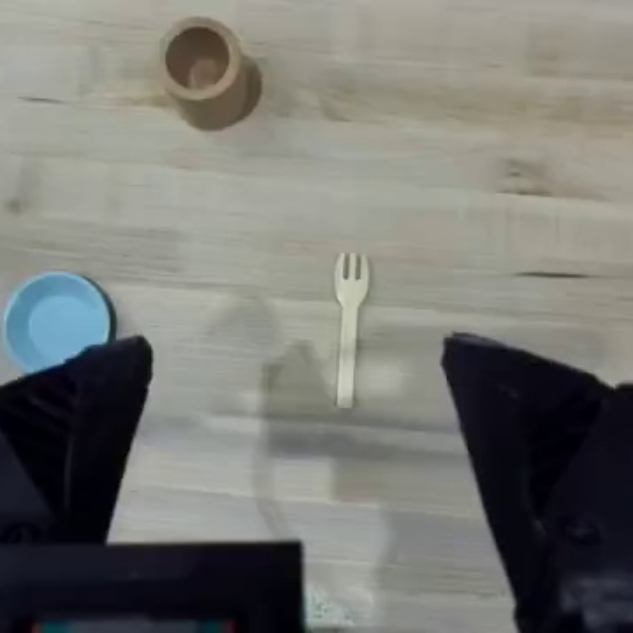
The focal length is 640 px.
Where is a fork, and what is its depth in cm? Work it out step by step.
Pixel: (349, 331)
Edges: (352, 254), (352, 407)
Size in the image = 407 − 254 = 153 px
Physical size ≈ 11.2 cm
Depth = focal length × physical size / size in the image = 640 × 11.2 / 153 = 46.8 cm
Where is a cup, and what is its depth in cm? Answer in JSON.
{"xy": [204, 65], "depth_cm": 46.7}
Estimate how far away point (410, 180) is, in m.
0.480
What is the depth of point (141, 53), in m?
0.494
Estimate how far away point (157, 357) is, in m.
0.474
